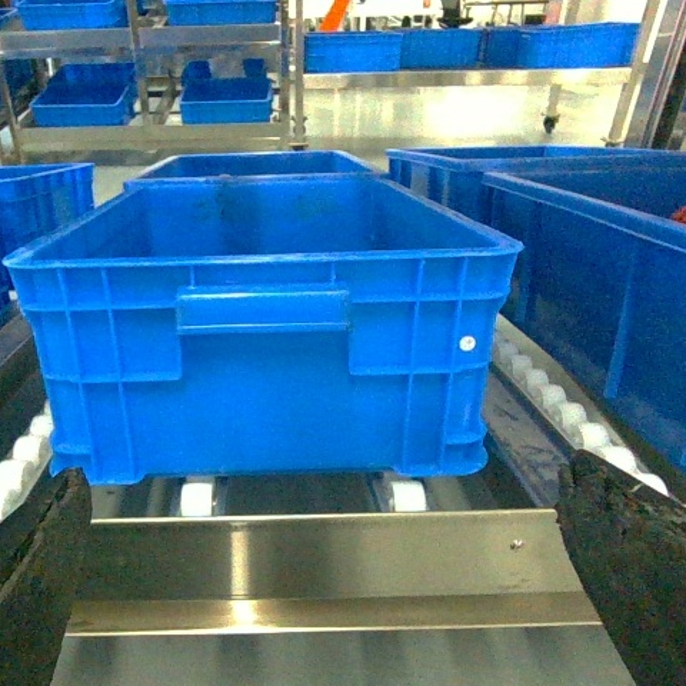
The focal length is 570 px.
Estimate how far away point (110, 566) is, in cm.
35.7
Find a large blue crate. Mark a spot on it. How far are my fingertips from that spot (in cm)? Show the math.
Where the fingertips would meet: pixel (312, 486), depth ≈ 10.1 cm
Large blue crate: pixel (225, 329), depth ≈ 33.7 cm
Forward = object depth - fingertip depth = 33.7 - 10.1 = 23.6 cm
Right of the fingertips ≈ -3.0 cm
Down from the fingertips ≈ -3.9 cm
Total distance = √(forward² + right² + down²) = √(23.6² + (-3.0)² + (-3.9)²) = 24.1 cm
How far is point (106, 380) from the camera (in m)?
0.365
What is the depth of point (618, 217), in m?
0.452
